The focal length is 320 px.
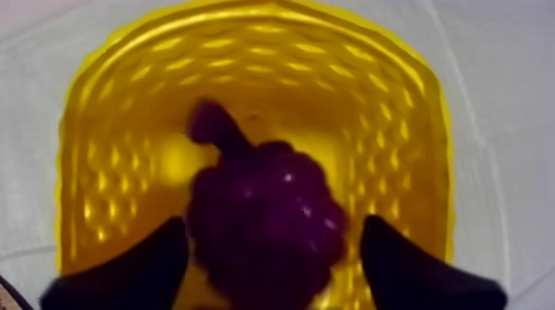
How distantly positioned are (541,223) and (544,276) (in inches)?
2.44

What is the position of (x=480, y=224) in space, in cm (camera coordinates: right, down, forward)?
(16.7, 5.9, 23.5)

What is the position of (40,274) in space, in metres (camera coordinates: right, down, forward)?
(-0.203, 0.097, 0.194)

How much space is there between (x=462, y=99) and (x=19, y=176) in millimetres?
381

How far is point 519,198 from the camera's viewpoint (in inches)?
9.54

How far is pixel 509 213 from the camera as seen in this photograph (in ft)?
0.786

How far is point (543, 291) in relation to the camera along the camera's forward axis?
0.782 ft

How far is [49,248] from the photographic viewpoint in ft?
0.648

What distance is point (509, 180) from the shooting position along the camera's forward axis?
0.242 metres

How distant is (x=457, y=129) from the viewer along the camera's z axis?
9.44 inches

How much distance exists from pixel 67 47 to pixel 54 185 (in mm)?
116

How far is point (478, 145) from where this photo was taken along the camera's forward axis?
24.1 centimetres

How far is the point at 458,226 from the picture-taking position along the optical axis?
233 millimetres

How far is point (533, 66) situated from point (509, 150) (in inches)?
4.24

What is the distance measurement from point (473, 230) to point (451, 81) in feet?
0.423

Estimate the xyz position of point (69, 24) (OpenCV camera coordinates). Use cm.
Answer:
(-18.7, -11.4, 21.4)

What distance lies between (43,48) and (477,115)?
1.268ft

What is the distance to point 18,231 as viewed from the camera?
0.638 ft
